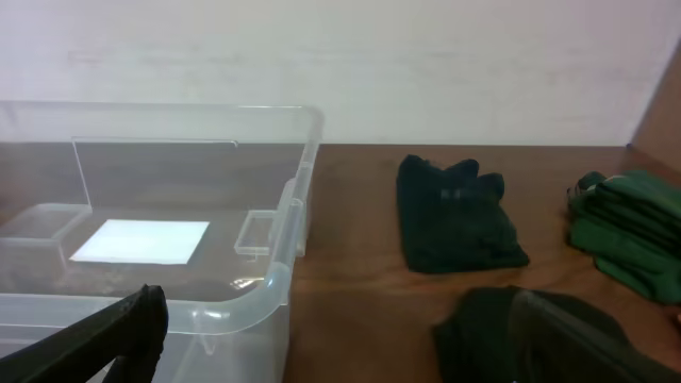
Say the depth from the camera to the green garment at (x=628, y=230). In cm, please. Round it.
The camera is 34 cm from the green garment at (x=628, y=230).
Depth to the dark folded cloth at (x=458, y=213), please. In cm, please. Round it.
Roughly 37 cm from the viewpoint.
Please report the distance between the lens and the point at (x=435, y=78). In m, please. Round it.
Depth: 0.57 m.
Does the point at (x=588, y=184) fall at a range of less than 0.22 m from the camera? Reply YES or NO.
NO
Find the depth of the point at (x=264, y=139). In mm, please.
Somewhere near 363 mm.
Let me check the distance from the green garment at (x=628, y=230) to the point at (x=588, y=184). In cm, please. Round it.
Straight line: 8 cm.
